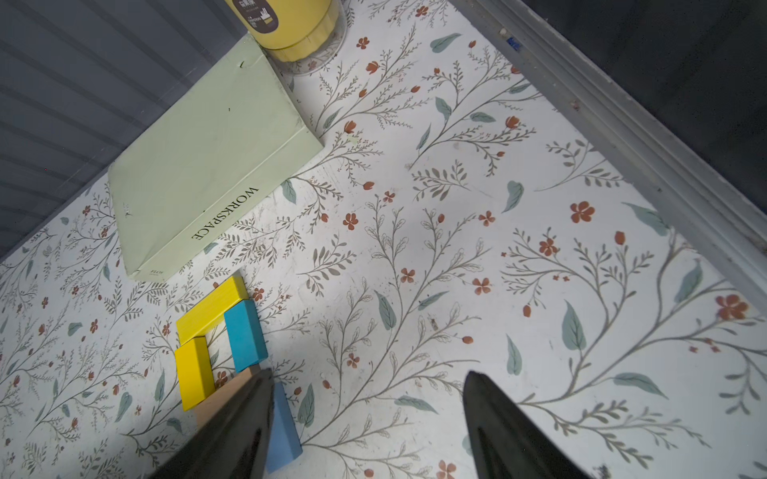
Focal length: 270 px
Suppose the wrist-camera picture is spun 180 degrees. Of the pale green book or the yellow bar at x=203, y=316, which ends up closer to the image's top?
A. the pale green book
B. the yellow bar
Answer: B.
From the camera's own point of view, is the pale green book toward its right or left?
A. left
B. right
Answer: A.
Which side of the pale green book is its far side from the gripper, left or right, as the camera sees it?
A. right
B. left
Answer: B.
